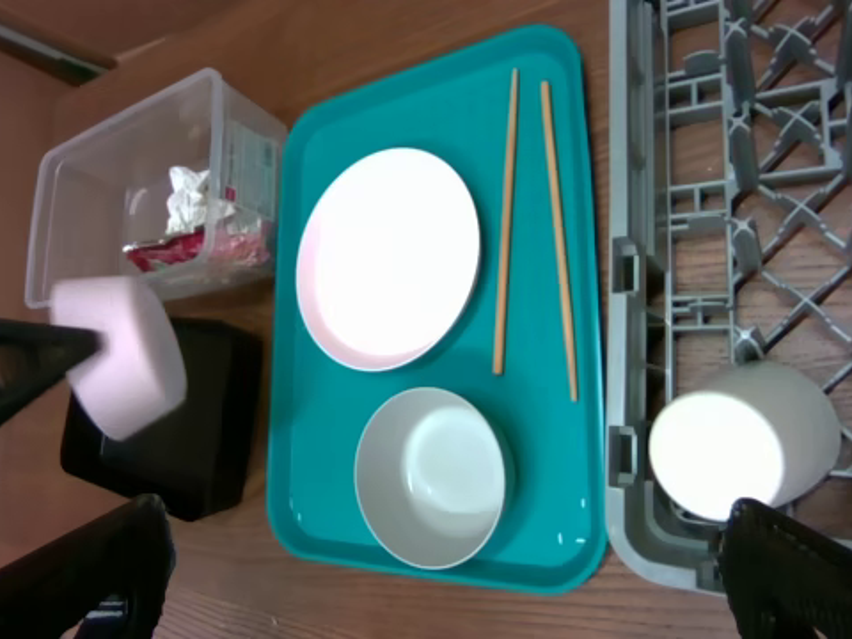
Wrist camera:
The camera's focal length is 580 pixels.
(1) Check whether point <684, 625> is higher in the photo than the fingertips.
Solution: no
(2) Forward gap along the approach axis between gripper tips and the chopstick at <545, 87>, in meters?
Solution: 0.400 meters
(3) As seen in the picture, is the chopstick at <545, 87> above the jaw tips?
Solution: yes
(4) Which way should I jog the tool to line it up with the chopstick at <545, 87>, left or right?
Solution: right
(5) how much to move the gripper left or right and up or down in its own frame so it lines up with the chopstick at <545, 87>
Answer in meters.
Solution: right 0.075 meters and up 0.048 meters
